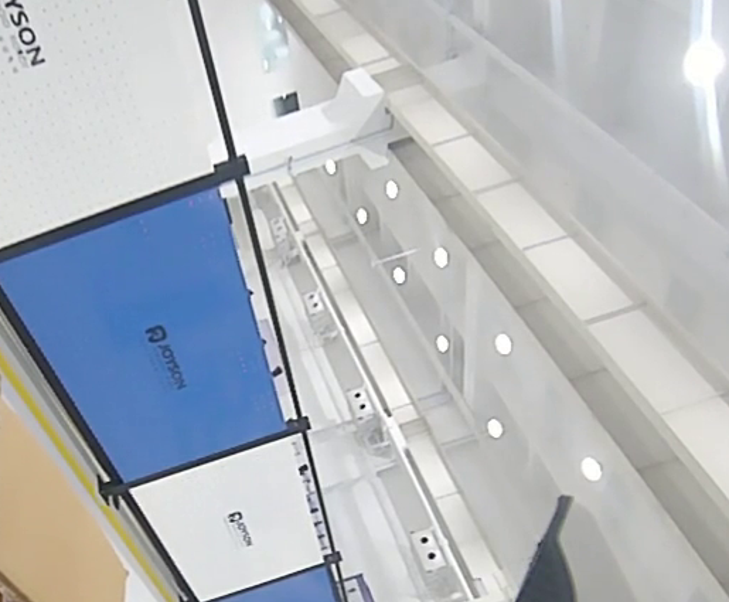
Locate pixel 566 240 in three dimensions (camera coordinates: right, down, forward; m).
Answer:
(1.718, -0.482, 6.636)

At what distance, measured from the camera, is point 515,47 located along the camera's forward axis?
687.7cm

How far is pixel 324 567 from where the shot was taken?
4288mm

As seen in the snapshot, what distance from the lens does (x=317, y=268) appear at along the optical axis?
804.3 centimetres

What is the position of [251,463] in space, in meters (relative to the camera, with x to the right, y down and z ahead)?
(-0.579, 0.847, 3.538)

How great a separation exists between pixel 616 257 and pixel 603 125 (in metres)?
1.045

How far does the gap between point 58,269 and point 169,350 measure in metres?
0.616

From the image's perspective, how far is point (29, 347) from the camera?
2.673 m

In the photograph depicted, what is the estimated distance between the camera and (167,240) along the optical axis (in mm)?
2666

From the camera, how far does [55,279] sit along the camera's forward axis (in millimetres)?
2572

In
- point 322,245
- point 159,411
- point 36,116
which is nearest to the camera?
point 36,116

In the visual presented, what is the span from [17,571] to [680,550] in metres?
6.032

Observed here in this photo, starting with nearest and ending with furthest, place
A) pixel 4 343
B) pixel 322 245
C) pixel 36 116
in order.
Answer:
1. pixel 36 116
2. pixel 4 343
3. pixel 322 245

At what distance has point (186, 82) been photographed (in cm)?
239.1

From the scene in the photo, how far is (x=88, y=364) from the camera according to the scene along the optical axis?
111.69 inches

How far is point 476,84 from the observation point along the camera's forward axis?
24.304 feet

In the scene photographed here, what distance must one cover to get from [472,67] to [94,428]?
559.1 centimetres

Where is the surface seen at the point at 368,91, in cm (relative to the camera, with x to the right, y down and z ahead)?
(-0.4, -205.8, 759.9)

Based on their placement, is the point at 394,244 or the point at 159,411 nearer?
the point at 159,411

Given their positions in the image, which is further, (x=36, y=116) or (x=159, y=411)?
(x=159, y=411)

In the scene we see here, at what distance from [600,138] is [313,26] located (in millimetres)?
3876

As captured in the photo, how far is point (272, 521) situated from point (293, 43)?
6.401 metres

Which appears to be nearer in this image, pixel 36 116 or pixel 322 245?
pixel 36 116
